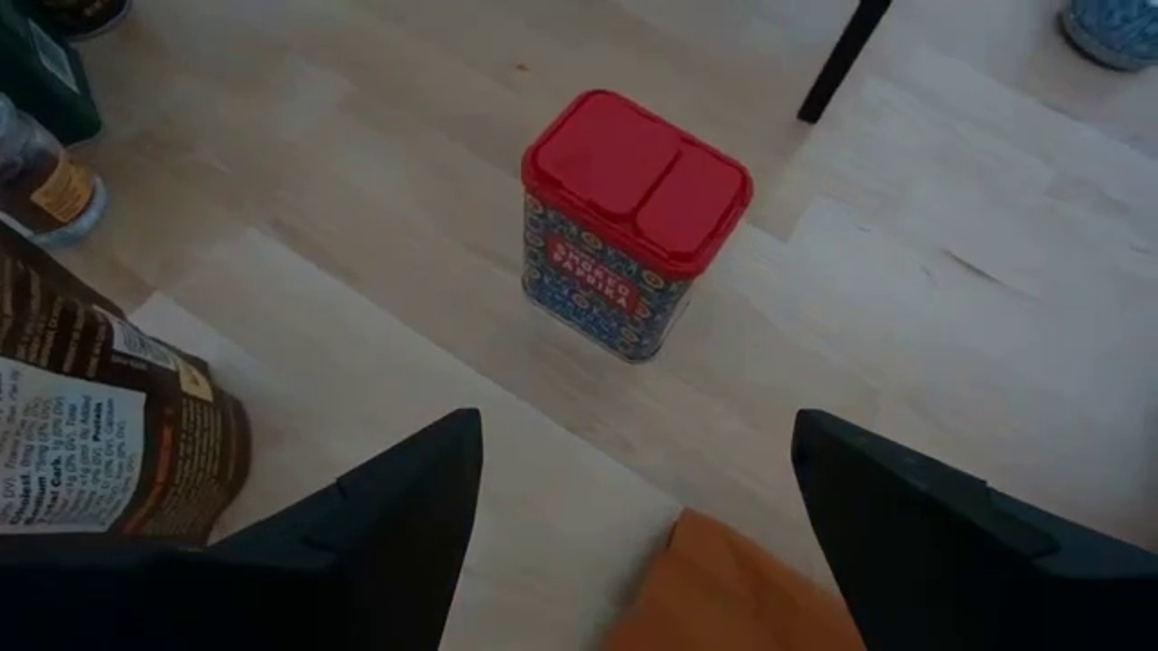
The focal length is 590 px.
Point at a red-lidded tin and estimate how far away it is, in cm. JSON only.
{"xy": [637, 192], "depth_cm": 18.1}
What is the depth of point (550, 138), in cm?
18.7
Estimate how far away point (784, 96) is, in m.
0.315
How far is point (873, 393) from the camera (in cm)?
25.1
